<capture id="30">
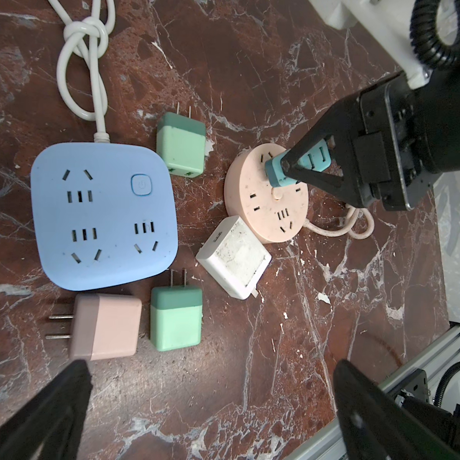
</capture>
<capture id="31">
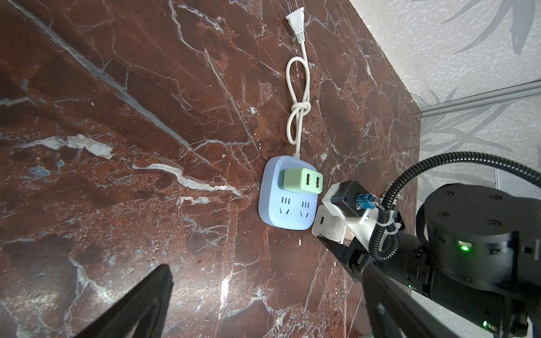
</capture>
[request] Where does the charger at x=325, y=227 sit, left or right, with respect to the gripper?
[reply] right
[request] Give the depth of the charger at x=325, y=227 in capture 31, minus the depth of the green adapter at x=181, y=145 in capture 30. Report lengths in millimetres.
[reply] 93 mm
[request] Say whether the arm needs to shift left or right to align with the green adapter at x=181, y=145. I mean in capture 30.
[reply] left
